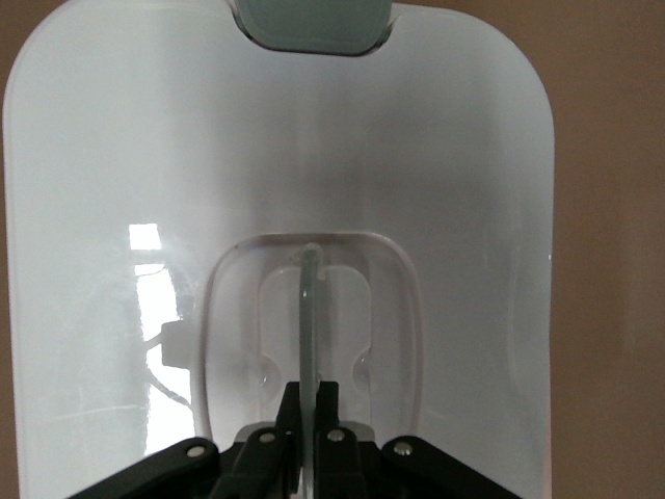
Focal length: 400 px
**The spot at pixel column 326, row 472 vs the spot at pixel column 152, row 177: is the first one nearer the camera?
[A] No [B] Yes**
[B] Yes

**The spot at pixel column 583, row 337 vs the spot at pixel column 117, row 199: is the first one nearer the camera?
[A] Yes [B] No**
[B] No

**The spot at pixel column 481, row 335 vs the spot at pixel column 118, row 310: is the first one nearer the camera?
[A] Yes [B] No**
[B] No

**How distant is the spot at pixel column 118, row 310 from the thin upright handle at column 308, row 311?
[A] 6 centimeters [B] 10 centimeters [C] 4 centimeters [D] 15 centimeters**
[B] 10 centimeters

**Less than 13 centimeters from the camera: is that where the thin upright handle at column 308, row 311 is?
[A] Yes [B] No**
[B] No

**Give me the depth of the spot at pixel column 175, row 413.
[A] 14 centimeters [B] 10 centimeters [C] 7 centimeters [D] 20 centimeters**
[D] 20 centimeters

